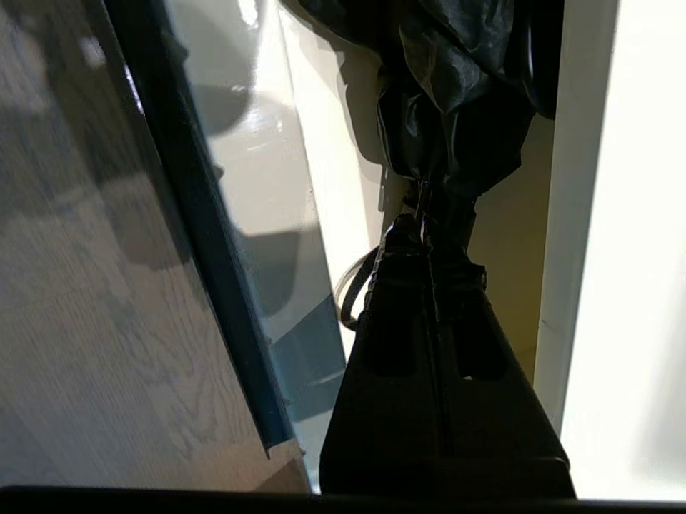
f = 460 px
(1) how much deeper in the frame is pixel column 13, row 115 than the black bag seen at column 459, row 92
(Unit: centimetres) Roughly is fine.
Solution: 27 cm.
(2) dist the black bag seen at column 459, row 92 to pixel column 674, row 408, in centimetres? Roughly is fine.
Solution: 19 cm.
(3) Do you think pixel column 617, row 74 or pixel column 659, row 378 is closer to the camera?
Solution: Pixel column 617, row 74.
(4) How far is pixel column 674, row 408 from where the picture was taken, in centimetres? Roughly is fine.
Solution: 22 cm.
(5) From where this photo was taken, how far away is pixel column 58, row 126, in centimetres? Roughly is fine.
Solution: 44 cm.
(6) distance camera pixel column 619, row 482
(Unit: centimetres) Roughly is fine.
Solution: 23 cm.
